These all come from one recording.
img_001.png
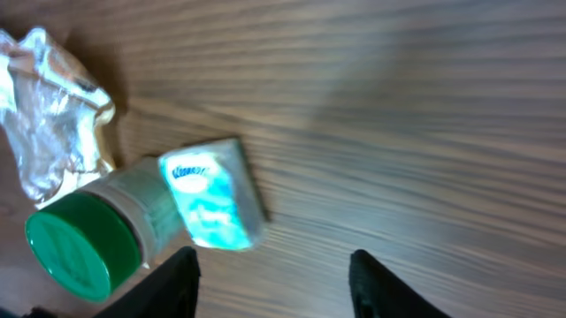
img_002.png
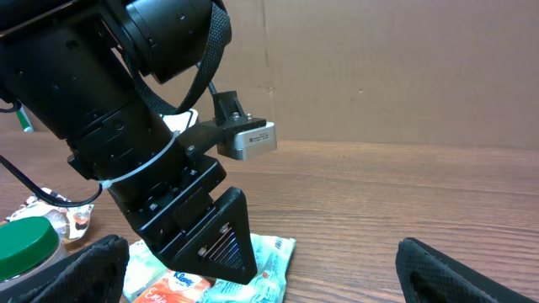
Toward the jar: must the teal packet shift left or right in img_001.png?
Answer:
left
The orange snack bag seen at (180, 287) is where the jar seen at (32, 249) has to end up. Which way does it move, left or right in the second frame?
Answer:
right
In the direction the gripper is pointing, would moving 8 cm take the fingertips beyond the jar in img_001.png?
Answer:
yes
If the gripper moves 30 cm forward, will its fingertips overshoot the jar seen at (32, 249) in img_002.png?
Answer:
yes
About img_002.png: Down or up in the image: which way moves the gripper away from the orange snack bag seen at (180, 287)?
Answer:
up
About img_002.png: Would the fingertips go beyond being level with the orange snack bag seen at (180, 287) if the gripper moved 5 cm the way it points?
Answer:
no
